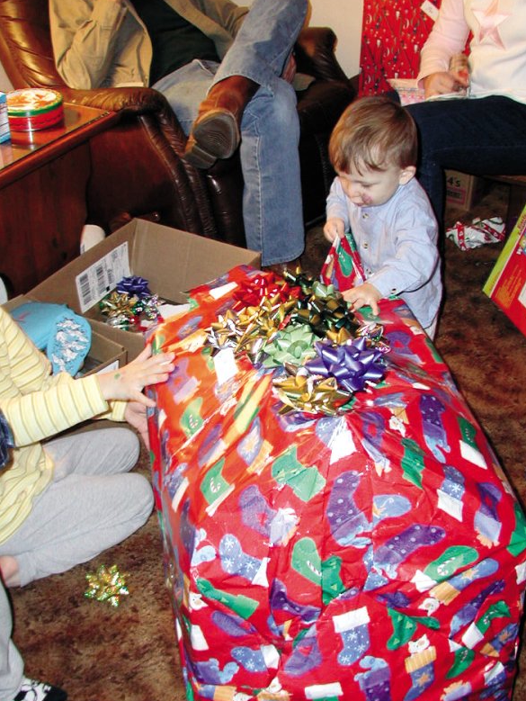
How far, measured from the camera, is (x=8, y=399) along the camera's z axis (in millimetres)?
1460

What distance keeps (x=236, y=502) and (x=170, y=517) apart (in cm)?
18

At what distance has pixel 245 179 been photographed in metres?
2.47

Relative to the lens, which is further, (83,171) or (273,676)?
(83,171)

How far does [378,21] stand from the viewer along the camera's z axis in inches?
118

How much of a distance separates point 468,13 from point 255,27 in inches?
25.4

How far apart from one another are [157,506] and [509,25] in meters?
1.55

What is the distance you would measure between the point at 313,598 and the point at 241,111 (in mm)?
1589

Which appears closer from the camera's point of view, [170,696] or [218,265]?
[170,696]

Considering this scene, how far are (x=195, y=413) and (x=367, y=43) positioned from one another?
87.1 inches

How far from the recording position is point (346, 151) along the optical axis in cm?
165

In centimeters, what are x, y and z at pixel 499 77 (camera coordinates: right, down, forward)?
(66, -76, 224)

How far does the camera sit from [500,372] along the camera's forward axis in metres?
2.20

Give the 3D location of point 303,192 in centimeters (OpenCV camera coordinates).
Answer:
(13, -52, 265)

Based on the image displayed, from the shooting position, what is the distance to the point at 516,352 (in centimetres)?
227

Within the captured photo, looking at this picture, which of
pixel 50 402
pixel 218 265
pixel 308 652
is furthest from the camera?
pixel 218 265

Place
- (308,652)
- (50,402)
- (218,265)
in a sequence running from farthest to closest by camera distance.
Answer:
(218,265) > (50,402) > (308,652)

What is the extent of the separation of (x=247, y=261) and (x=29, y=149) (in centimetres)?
60

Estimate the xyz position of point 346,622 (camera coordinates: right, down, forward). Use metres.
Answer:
(0.12, 0.38, 1.12)

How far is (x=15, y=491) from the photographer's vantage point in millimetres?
1547

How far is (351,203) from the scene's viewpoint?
6.10ft

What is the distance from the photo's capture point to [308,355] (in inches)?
49.2
